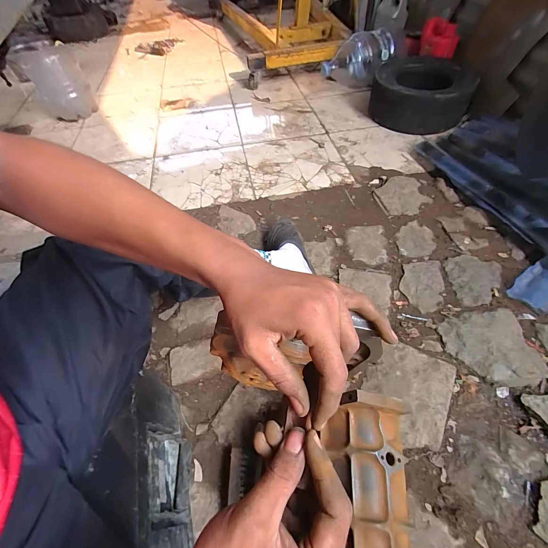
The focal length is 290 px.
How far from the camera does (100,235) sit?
0.262 metres

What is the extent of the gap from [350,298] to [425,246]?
751mm

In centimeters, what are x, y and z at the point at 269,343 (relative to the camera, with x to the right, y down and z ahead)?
(-0.3, 5.1, 21.3)

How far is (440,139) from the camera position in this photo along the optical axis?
3.935 ft

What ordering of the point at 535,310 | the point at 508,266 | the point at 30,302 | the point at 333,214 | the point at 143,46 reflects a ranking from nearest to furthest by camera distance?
1. the point at 30,302
2. the point at 535,310
3. the point at 508,266
4. the point at 333,214
5. the point at 143,46

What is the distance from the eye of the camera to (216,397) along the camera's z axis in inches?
26.51

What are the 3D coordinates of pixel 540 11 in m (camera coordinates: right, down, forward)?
(0.882, -0.869, 0.953)

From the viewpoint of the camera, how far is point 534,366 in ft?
2.080

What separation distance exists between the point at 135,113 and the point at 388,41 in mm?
1379

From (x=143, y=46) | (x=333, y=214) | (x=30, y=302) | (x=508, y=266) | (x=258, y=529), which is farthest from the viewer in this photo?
(x=143, y=46)

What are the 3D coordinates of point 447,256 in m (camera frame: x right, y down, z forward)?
(0.507, -0.050, 0.841)

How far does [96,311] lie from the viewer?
43.2 cm

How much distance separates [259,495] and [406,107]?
135.4cm

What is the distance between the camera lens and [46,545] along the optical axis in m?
0.277

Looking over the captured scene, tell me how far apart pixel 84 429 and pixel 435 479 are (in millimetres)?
620

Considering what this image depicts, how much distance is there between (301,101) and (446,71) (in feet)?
2.243

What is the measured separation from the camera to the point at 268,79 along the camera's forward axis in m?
1.808

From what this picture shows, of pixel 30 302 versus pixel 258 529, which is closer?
pixel 258 529

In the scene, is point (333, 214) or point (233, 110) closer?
point (333, 214)

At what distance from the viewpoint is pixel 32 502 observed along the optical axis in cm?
29.3

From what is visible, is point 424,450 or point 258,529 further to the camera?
point 424,450

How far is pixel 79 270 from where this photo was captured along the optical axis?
17.50 inches

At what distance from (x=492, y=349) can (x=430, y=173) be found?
0.695 meters
